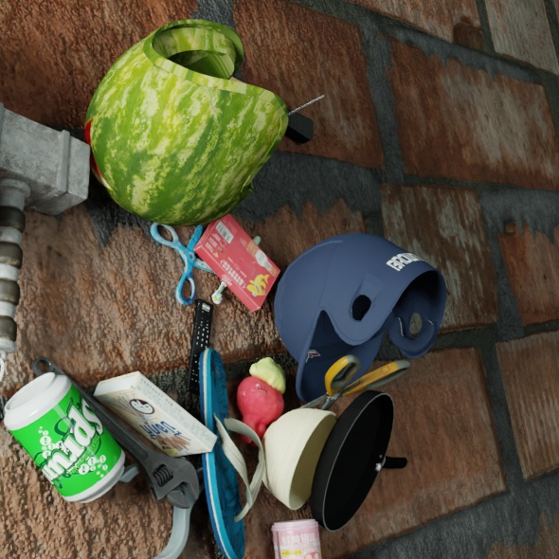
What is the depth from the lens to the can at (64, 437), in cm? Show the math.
Edge pixels: (25, 385), (105, 493)
Actual size across the line of sight ≈ 15.5 cm
Apparent size = √((105 - 25)² + (493 - 385)²) = 134 px
Focal length ≈ 870 px
Depth = focal length · actual size / apparent size = 870 · 15.5 / 134 = 100.6 cm
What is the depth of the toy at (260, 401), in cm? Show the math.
Edge pixels: (261, 358), (261, 435)
Actual size across the line of sight ≈ 11.3 cm
Apparent size = 435 - 358 = 77 px
Depth = focal length · actual size / apparent size = 870 · 11.3 / 77 = 127.7 cm
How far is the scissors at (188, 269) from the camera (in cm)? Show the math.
Edge pixels: (155, 222), (187, 305)
Actual size across the line of sight ≈ 12.8 cm
Apparent size = √((187 - 155)² + (305 - 222)²) = 89 px
Depth = focal length · actual size / apparent size = 870 · 12.8 / 89 = 125.1 cm
